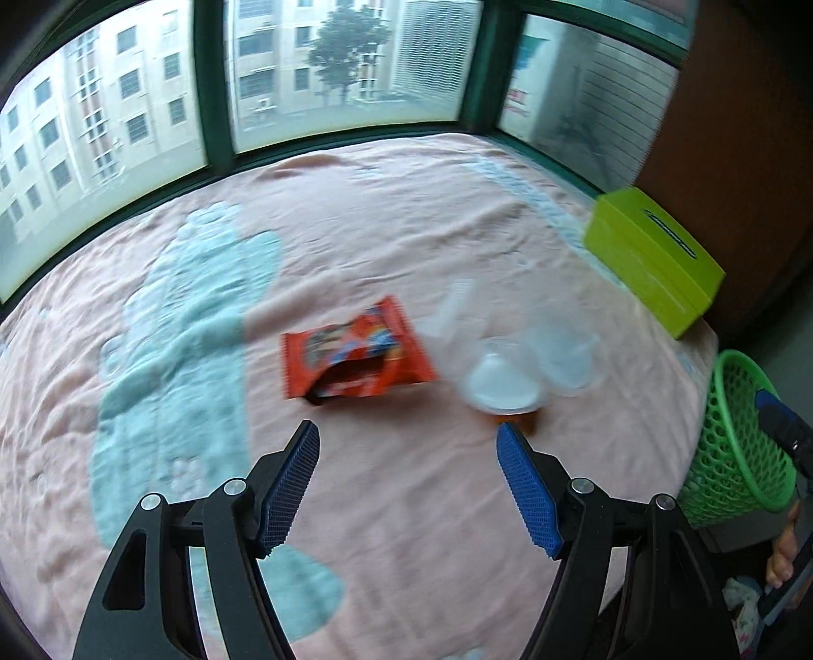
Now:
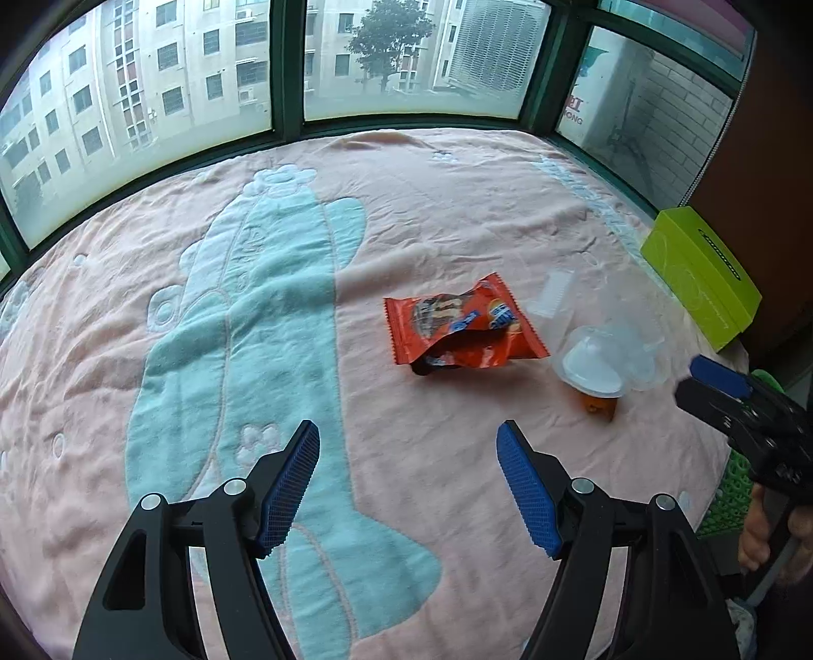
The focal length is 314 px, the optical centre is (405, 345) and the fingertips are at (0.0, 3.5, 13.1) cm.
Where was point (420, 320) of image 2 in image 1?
[310, 354]
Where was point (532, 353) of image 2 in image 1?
[417, 376]
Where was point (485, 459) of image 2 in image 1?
[381, 484]
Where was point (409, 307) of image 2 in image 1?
[303, 340]
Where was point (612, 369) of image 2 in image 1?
[527, 379]
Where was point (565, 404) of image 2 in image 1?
[473, 422]
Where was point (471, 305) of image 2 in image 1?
[351, 335]
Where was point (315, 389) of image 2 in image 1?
[227, 424]
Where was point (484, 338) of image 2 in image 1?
[367, 366]
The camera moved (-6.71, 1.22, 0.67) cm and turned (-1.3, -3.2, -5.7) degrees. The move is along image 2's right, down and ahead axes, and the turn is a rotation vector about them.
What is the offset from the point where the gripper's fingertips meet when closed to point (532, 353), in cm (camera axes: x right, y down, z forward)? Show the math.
Match in image 1: (417, 376)
Lens distortion: too large to triangulate
Estimated depth: about 19.6 cm
Right of the camera: about 8.4 cm
Down from the camera: about 0.5 cm
Offset = (right, down, depth) - fingertips = (8.4, 0.5, 19.6) - (0.0, 3.5, 13.1) = (8.4, -3.0, 6.5) cm
Would the fingertips close on that exact spot? no
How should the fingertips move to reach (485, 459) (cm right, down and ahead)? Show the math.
Match in image 1: (381, 484)
Lens distortion: too large to triangulate
Estimated depth: about 19.2 cm
Right of the camera: about 5.2 cm
Down from the camera: about 7.5 cm
Offset = (right, down, depth) - fingertips = (5.2, 7.5, 19.2) - (0.0, 3.5, 13.1) = (5.2, 4.0, 6.1) cm
Would the fingertips close on that exact spot? no
